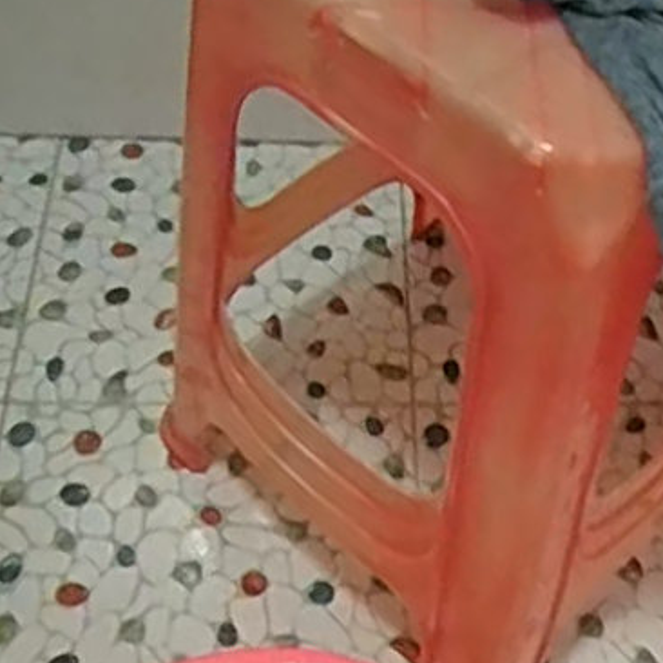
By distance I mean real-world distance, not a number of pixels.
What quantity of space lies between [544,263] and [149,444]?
0.448 metres

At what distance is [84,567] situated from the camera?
0.786 meters

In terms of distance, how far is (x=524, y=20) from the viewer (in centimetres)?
47.1

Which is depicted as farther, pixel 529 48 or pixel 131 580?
pixel 131 580

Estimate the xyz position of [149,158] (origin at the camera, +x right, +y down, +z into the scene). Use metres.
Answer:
(-0.157, -0.150, 1.008)

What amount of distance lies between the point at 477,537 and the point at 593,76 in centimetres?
25.3

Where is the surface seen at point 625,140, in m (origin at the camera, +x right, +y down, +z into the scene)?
(0.111, -0.072, 0.426)

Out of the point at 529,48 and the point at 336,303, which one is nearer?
the point at 529,48

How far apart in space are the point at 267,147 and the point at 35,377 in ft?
0.960

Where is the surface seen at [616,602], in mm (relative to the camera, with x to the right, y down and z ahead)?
(193, 182, 780)

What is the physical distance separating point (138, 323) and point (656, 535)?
0.418m

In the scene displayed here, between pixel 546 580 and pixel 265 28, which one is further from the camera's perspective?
pixel 546 580

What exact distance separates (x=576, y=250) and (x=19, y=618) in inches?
19.15

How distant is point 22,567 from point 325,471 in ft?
0.761

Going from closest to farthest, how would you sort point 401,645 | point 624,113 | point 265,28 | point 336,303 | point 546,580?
1. point 624,113
2. point 265,28
3. point 546,580
4. point 401,645
5. point 336,303

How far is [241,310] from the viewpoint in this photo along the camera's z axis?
2.962ft

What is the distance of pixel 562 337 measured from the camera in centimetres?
48.5

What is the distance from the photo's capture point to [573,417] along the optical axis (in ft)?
1.713

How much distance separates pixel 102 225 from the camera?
97.3 cm

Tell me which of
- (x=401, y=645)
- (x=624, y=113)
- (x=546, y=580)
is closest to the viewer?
(x=624, y=113)

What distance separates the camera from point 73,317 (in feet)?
2.977

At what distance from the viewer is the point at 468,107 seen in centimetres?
44.5

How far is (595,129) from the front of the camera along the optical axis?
1.408 ft
